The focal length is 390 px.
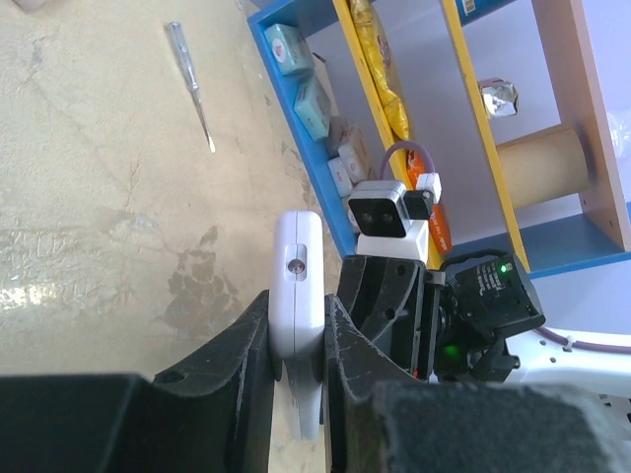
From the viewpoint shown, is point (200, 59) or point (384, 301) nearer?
point (384, 301)

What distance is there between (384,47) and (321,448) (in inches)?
22.95

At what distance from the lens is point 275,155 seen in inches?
21.41

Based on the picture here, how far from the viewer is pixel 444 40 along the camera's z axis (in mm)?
843

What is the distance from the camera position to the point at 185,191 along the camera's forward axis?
0.36 meters

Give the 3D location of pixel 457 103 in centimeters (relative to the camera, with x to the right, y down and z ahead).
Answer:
(30.0, -29.9, 84.3)

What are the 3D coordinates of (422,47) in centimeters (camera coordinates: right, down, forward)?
(22.6, -43.2, 85.8)

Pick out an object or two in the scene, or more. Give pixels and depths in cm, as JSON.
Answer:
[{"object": "remote", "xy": [297, 282], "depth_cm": 11.8}]

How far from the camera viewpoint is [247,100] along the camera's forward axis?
0.51 m

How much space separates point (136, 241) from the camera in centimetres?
29.4

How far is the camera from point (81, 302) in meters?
0.24

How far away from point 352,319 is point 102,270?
17.7 cm

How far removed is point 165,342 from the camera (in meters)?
0.29

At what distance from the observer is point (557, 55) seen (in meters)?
0.56

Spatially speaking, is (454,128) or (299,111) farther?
(454,128)

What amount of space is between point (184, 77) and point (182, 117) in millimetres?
54

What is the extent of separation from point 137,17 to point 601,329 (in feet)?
3.00

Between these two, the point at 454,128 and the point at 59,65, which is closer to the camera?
the point at 59,65
